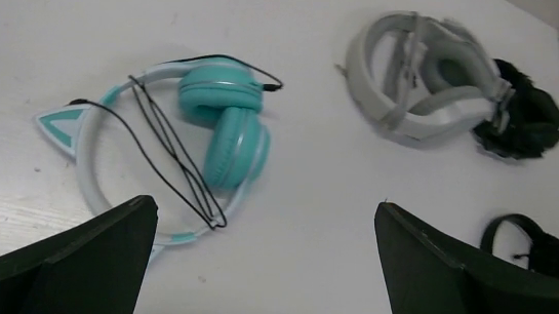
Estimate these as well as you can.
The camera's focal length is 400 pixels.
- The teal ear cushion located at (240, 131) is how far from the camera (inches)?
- The depth is 15.4 in.
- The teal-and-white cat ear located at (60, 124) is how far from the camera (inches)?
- The depth is 14.4 in.
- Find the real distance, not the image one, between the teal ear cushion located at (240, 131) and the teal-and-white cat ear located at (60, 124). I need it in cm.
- The distance is about 16.5 cm.
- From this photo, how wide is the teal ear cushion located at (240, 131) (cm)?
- Probably around 5.6 cm.
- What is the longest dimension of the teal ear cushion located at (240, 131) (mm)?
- Estimated 83 mm.
